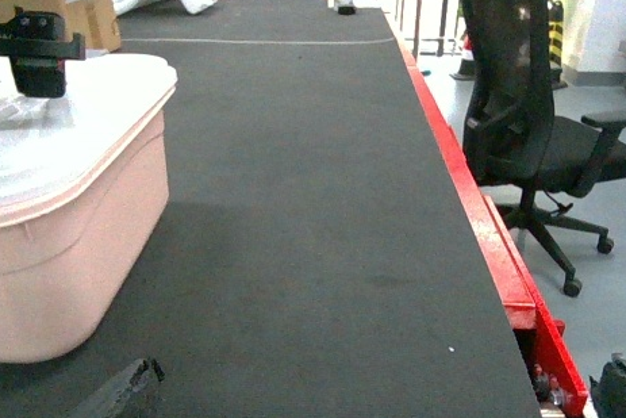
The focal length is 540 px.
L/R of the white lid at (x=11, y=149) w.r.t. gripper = Left
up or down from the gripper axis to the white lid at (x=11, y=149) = Down
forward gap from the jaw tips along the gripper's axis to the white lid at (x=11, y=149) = 9.9 in
